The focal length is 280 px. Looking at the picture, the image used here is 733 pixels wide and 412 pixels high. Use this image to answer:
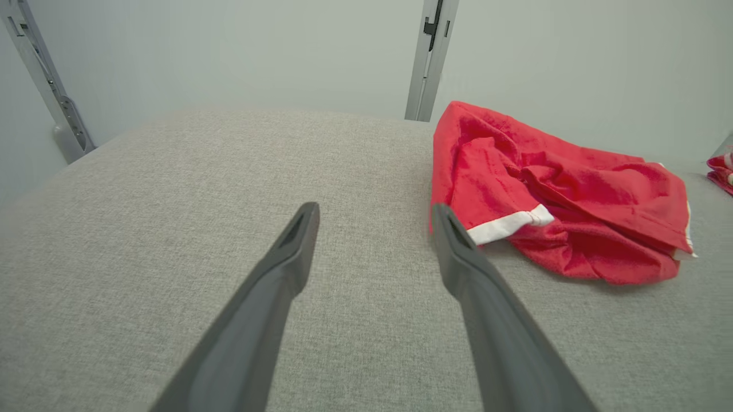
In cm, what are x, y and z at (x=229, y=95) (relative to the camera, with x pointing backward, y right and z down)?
(-77.9, -38.6, -28.0)

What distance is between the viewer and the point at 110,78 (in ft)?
2.476

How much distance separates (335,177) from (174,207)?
152 millimetres

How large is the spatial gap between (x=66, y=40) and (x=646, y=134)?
5.520 feet

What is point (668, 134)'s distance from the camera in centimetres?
80.9

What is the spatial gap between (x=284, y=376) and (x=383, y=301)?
0.076 metres

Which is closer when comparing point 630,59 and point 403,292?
point 403,292

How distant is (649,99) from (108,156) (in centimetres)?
120.5

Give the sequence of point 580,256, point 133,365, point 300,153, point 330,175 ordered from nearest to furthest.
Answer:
point 133,365
point 580,256
point 330,175
point 300,153

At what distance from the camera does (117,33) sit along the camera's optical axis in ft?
2.261

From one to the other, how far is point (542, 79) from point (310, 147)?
0.707 metres

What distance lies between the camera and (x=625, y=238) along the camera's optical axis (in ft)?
0.650

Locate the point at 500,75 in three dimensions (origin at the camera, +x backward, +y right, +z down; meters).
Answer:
(-0.730, 0.351, -0.317)

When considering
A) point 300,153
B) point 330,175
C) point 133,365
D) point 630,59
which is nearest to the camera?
point 133,365

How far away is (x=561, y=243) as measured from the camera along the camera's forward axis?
0.218 m

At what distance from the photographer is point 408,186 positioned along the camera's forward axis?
0.969ft

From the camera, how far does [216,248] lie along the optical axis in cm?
21.5

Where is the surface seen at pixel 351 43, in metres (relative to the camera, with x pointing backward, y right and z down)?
(-0.698, -0.039, -0.381)

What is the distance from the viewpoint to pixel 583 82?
2.399 ft

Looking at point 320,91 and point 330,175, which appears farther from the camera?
point 320,91

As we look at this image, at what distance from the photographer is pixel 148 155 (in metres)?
0.316

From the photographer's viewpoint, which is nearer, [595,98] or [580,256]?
[580,256]

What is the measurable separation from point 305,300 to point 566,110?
2.949ft
